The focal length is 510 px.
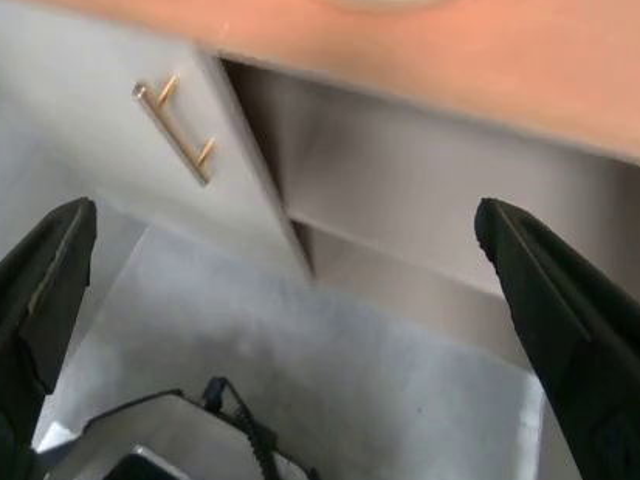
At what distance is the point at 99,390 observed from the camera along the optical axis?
1018 millimetres

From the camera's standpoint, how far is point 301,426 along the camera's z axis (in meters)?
0.931

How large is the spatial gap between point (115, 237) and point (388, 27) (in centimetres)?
86.6

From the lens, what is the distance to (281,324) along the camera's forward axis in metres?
0.994

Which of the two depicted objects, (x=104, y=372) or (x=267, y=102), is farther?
(x=104, y=372)

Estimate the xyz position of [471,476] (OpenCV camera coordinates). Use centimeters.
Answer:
(24.0, 38.1, 86.4)

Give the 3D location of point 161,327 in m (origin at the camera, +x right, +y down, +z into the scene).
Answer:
(-0.331, 0.184, 1.033)

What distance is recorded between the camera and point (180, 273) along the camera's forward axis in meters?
1.061

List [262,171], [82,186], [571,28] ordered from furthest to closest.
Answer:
[82,186], [262,171], [571,28]

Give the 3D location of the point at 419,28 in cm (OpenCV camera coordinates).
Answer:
(5.0, -10.8, 26.2)

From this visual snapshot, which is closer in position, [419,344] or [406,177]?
[406,177]

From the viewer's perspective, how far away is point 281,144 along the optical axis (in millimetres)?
673

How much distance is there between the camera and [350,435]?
913mm

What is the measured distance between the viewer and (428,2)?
0.884ft

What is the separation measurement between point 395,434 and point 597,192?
20.56 inches

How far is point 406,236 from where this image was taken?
0.609 metres

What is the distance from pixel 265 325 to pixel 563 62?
82.6 cm

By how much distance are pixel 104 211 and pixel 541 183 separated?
73.3 cm

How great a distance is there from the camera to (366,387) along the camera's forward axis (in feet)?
3.062

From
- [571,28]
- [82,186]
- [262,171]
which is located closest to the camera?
[571,28]

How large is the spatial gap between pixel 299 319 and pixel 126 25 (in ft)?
2.490

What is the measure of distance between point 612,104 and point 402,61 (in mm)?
93
